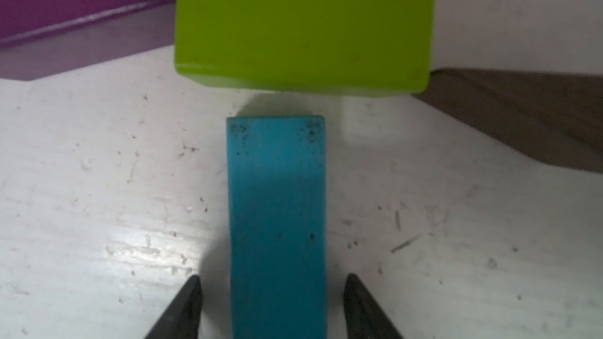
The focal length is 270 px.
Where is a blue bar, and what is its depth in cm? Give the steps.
Location: (278, 229)
Endpoints: (231, 248), (325, 247)
Size in pixels = √((325 - 231)² + (248 - 247)²) = 94 px
Actual size ≈ 2.8 cm
Distance from the camera = focal length × actual size / size in pixels = 270 × 2.8 / 94 = 8.0 cm
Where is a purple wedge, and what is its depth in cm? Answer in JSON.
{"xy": [26, 16], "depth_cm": 6.5}
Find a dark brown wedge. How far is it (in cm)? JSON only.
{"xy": [558, 122], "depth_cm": 6.7}
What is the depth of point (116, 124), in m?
0.09
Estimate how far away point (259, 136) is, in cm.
8.0
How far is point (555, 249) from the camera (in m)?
0.10
